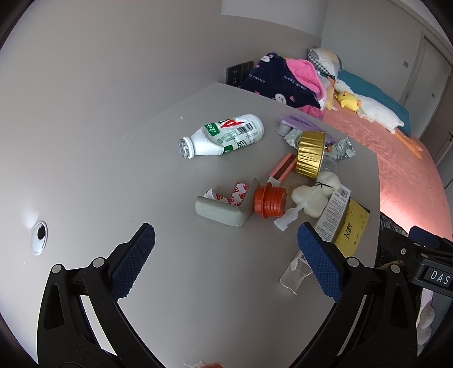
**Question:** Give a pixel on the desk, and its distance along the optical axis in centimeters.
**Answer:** column 113, row 175, 23.7 cm

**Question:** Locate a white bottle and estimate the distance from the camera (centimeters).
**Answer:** column 224, row 136, 25.9 cm

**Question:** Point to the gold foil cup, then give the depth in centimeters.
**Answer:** column 310, row 156, 20.9 cm

